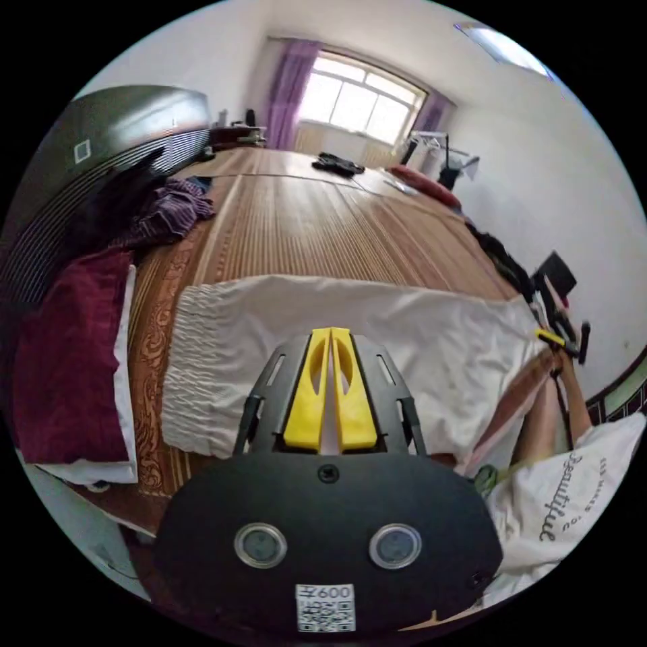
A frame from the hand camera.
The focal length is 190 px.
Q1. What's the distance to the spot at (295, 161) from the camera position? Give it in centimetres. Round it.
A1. 136

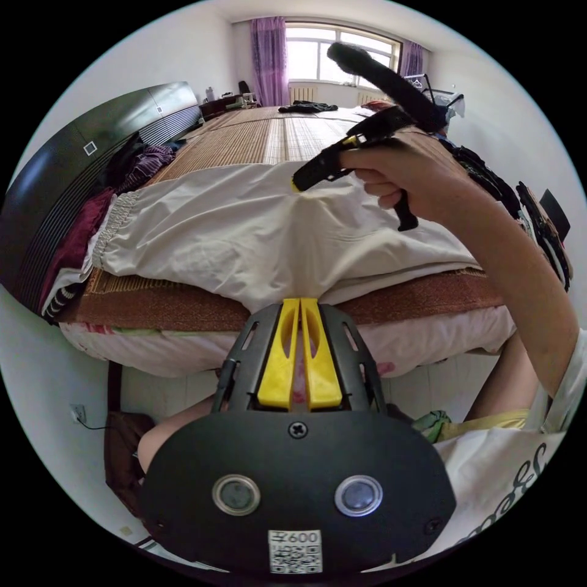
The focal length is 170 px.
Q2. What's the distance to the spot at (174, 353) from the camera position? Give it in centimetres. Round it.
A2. 32

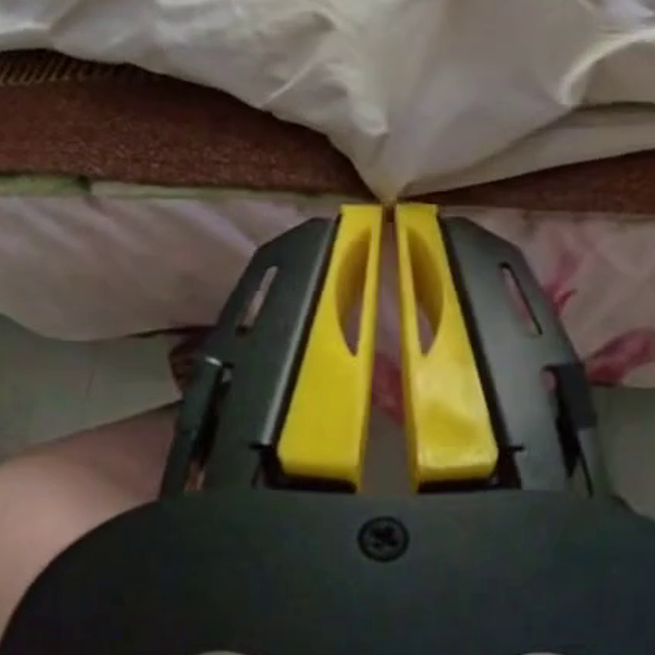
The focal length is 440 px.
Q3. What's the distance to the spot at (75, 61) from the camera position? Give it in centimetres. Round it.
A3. 33

